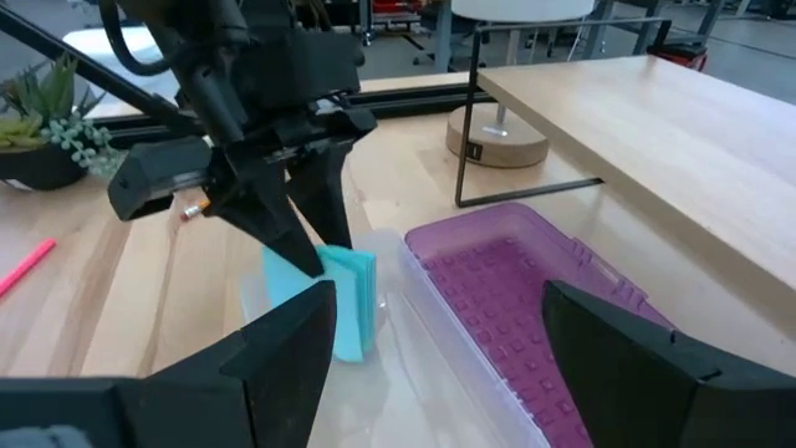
[INFO] required lateral move for the thin pink stick at (x=31, y=260): Left.
[INFO] camera-to-thin pink stick at (x=31, y=260) distance: 356 mm.
